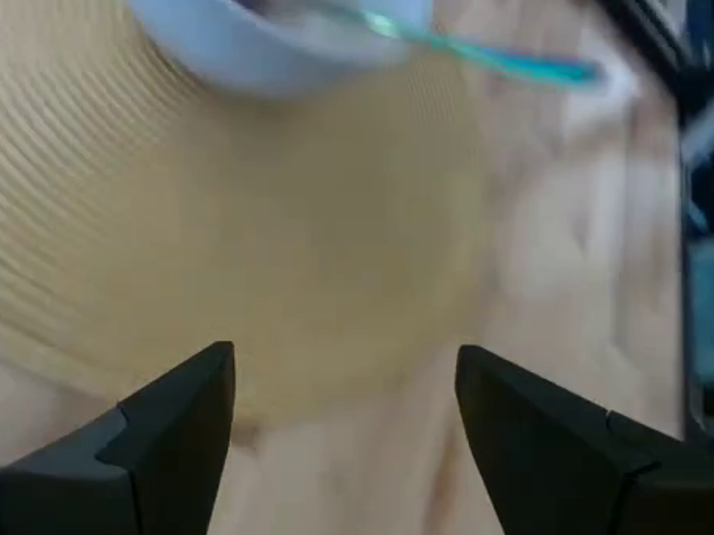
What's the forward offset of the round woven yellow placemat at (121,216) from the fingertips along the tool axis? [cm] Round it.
10
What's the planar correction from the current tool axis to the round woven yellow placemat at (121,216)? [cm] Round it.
left 8 and up 1
